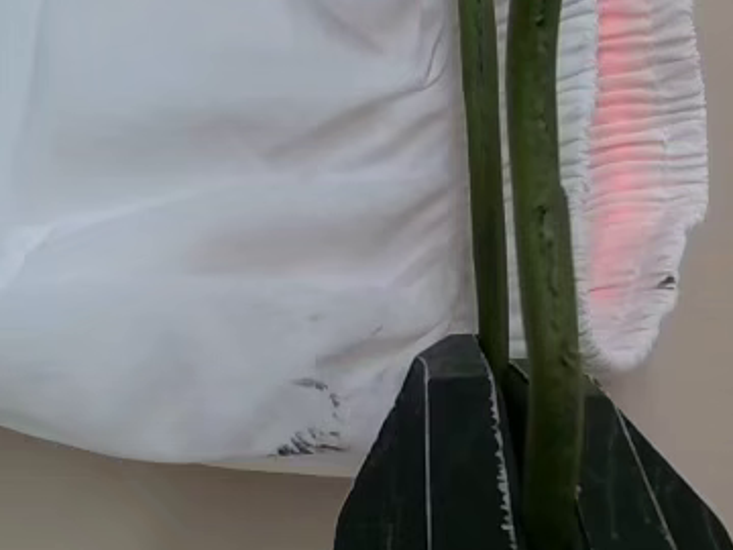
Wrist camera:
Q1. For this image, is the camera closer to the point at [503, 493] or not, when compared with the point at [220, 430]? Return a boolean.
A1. True

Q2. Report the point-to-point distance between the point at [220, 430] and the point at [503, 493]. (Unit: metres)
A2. 0.054 meters

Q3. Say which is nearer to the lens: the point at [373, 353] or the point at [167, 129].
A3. The point at [373, 353]

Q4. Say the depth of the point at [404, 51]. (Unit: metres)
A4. 0.114 meters

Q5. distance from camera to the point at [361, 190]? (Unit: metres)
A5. 0.113 meters

